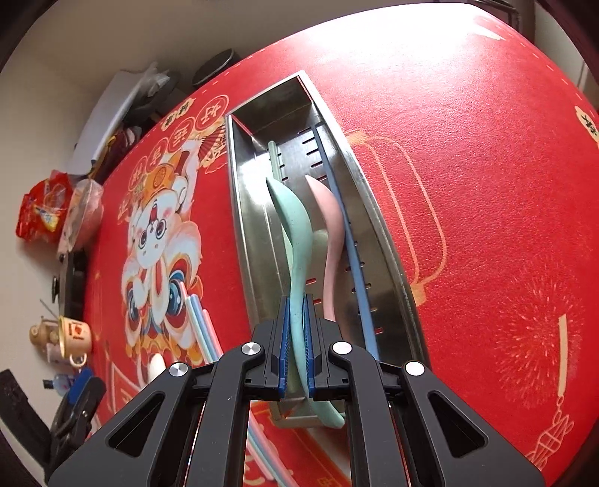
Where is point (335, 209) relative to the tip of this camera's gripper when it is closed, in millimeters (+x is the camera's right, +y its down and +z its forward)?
(24, -61, 15)

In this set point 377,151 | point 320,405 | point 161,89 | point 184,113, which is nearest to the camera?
point 320,405

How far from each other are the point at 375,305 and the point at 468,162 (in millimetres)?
135

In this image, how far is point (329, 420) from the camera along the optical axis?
0.316 feet

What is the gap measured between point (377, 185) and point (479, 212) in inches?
3.23

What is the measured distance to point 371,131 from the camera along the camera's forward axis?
0.178 meters

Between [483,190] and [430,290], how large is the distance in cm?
8.7

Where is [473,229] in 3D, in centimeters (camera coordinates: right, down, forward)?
(12.5, -1.4, 12.6)

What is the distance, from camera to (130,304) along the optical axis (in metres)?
0.281

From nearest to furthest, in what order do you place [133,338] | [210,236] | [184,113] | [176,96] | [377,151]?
[377,151], [210,236], [133,338], [184,113], [176,96]

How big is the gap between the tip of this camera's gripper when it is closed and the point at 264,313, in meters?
0.026

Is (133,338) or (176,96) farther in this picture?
(176,96)

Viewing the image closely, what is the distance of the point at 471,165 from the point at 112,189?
0.706 m

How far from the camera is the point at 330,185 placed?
182mm

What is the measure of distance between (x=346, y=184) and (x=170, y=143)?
0.342 meters

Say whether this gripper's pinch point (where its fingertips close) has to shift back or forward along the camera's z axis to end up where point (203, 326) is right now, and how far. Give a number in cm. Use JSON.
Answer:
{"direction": "forward", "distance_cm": 6.8}

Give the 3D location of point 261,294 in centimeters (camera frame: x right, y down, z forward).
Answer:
(-2.2, 3.0, 14.9)

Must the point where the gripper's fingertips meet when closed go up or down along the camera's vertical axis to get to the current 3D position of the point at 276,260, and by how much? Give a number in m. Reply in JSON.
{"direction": "up", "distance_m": 0.027}

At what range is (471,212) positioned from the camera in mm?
129

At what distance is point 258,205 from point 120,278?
1.005ft

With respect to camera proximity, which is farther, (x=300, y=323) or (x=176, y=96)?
(x=176, y=96)

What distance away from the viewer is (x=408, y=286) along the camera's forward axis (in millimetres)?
105

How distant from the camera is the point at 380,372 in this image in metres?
0.064

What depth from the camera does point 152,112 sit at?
72.3 cm

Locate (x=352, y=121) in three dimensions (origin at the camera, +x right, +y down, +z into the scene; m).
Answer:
(0.054, -0.120, 0.189)

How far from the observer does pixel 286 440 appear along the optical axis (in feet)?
0.469
